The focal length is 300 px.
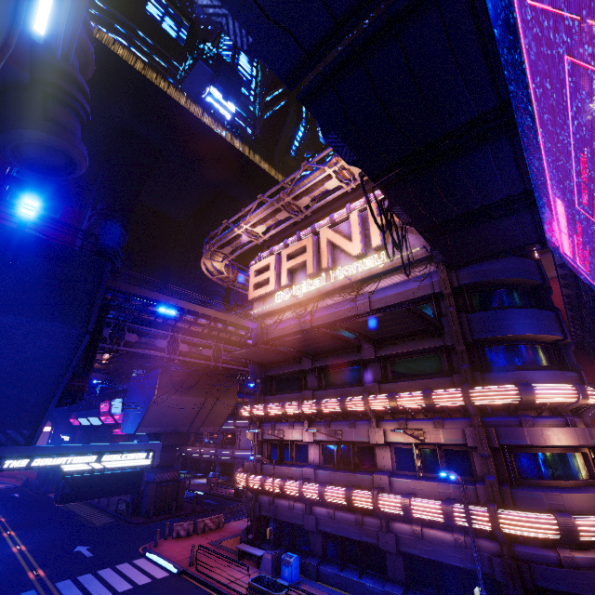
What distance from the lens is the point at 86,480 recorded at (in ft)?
32.4

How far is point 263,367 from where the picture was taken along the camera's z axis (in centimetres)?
2445

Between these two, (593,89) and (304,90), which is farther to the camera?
(304,90)

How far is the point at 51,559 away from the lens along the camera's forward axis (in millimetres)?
19953

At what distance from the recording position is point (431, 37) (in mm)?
6613

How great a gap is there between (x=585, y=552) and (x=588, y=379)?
80.0ft

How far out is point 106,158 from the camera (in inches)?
2704

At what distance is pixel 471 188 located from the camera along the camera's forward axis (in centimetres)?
1081

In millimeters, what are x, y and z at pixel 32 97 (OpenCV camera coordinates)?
(-9291, -7013, 10414)

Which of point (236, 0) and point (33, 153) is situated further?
point (33, 153)

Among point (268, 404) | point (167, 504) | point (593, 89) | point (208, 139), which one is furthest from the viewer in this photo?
point (208, 139)

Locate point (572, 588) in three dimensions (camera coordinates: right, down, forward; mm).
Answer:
(9768, 10330, 10578)

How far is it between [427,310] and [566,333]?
21.0ft

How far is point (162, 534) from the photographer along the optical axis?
80.9 feet

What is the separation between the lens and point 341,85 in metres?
7.55

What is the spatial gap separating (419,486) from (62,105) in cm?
2238

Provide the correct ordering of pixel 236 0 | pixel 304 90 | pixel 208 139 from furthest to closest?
1. pixel 208 139
2. pixel 304 90
3. pixel 236 0

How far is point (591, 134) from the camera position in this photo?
537 cm

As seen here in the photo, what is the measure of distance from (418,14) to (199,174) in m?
80.3

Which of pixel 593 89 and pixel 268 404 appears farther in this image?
pixel 268 404

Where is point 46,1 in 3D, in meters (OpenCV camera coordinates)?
(-6.64, -7.85, 7.89)

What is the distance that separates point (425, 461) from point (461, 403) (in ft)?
13.0

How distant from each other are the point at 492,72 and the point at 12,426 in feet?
56.9
